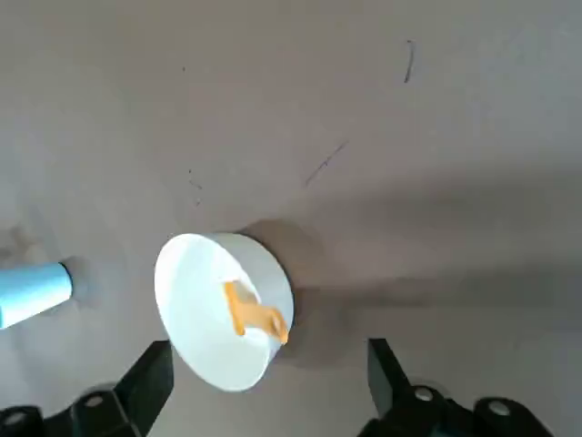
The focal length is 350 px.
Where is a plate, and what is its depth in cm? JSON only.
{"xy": [223, 310], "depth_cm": 30.1}
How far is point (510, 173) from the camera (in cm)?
16.7
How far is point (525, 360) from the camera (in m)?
0.18
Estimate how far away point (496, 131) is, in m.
0.17
